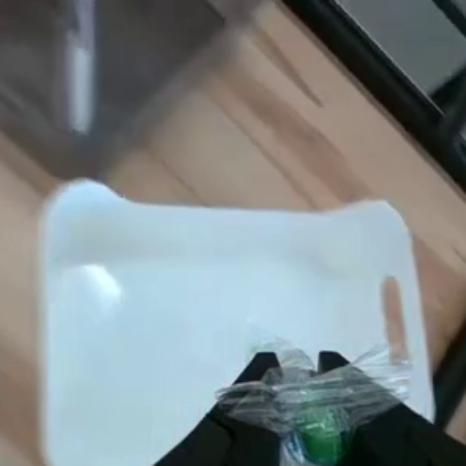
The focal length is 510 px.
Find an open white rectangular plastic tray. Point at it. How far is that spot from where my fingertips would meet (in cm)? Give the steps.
Where the fingertips would meet: at (299, 373), depth ≈ 10.9 cm
Open white rectangular plastic tray: at (217, 341), depth ≈ 32.0 cm
Forward = object depth − fingertip depth = 32.0 − 10.9 = 21.1 cm
Right of the fingertips ≈ -3.1 cm
Down from the fingertips ≈ 1.6 cm
Straight-line distance = √(forward² + right² + down²) = √(21.1² + (-3.1)² + 1.6²) = 21.4 cm
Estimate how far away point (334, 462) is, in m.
0.08
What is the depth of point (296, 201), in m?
0.37
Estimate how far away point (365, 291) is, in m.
0.36
